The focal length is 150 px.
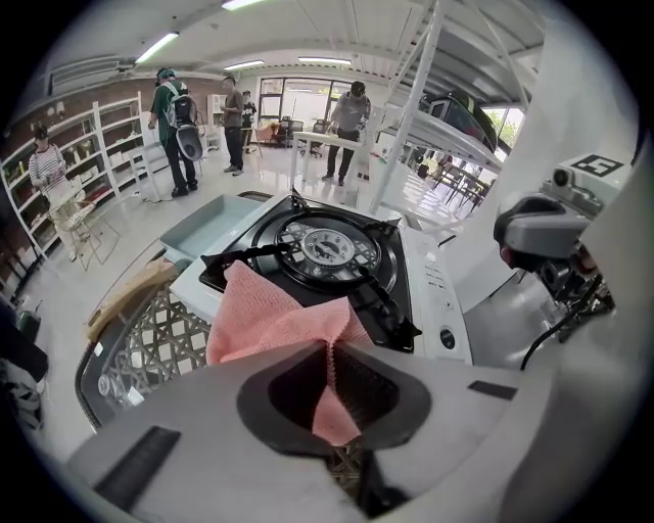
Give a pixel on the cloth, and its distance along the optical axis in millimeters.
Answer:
(267, 312), 119 millimeters

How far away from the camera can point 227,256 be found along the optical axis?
130 millimetres

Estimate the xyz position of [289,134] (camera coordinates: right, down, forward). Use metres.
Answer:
(-1.057, -3.633, 3.556)

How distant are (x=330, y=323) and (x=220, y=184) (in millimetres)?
2641

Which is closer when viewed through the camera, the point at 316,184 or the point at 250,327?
the point at 250,327

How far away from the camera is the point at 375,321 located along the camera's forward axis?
135 mm

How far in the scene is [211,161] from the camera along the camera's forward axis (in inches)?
100.78

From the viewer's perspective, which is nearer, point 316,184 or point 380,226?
point 380,226

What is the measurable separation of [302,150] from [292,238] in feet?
13.218

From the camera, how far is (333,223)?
231mm

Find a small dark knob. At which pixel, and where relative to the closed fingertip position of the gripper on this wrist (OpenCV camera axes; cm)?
(447,337), offset (11.9, 2.6, 1.9)

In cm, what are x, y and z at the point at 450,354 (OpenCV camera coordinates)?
(12.3, 9.3, 11.6)

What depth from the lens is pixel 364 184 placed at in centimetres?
233.7

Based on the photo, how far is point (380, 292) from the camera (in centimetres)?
13.8

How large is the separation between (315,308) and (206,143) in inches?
226.69

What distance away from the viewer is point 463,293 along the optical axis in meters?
0.582

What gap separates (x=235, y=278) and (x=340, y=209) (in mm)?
208

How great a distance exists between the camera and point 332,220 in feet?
0.771

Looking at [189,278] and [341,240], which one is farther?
[341,240]
